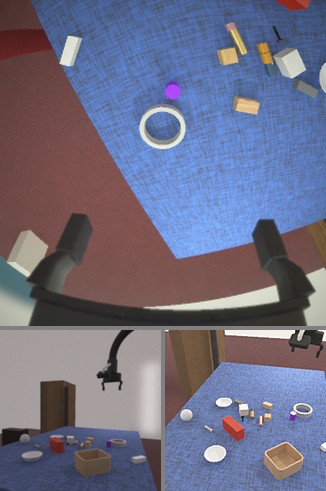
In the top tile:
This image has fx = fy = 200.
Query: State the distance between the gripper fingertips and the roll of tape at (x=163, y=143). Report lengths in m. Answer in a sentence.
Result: Measured from the fingertips, the roll of tape at (x=163, y=143) is 0.337 m away.
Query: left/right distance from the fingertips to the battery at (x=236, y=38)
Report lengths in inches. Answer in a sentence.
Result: The sideways correction needed to align the end effector with the battery at (x=236, y=38) is 4.3 in right.
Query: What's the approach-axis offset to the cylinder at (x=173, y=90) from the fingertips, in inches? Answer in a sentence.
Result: Measured along the approach axis, the fingertips are short of the cylinder at (x=173, y=90) by 11.5 in.
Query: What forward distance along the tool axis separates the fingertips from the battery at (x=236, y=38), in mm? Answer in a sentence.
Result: Looking down the gripper's axis, the fingertips are behind the battery at (x=236, y=38) by 311 mm.
